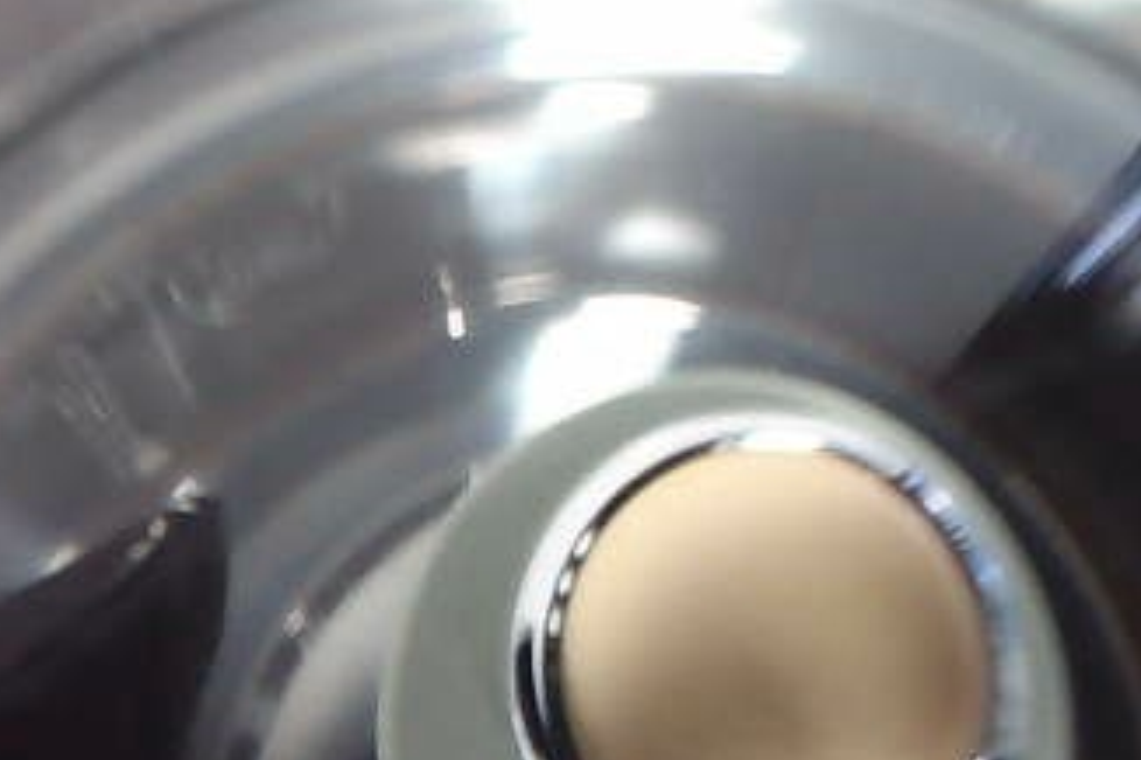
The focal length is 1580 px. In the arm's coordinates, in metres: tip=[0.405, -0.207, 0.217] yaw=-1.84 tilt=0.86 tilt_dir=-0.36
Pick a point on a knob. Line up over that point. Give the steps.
Knob: at (771, 691)
Where the gripper would land: (705, 597)
Error right in the image ≈ 0.007 m
Error up in the image ≈ -0.009 m
Image right, in the arm's axes = (cos(yaw), sin(yaw)) = (cos(-1.84), sin(-1.84)) = (-0.266, -0.964)
Image up, in the arm's axes = (-sin(yaw), cos(yaw)) = (0.964, -0.266)
Move = error right × image right + error up × image up = 0.007 × (-0.266, -0.964) + (-0.009) × (0.964, -0.266) = (-0.011, -0.004) m
Goal = tip + move = (0.405, -0.207) + (-0.011, -0.004) = (0.394, -0.211) m
Length of the move = √((-0.011)² + (-0.004)²) = 0.012 m
Lined up to begin with (within 0.02 m)? 0.012 < 0.02, so yes
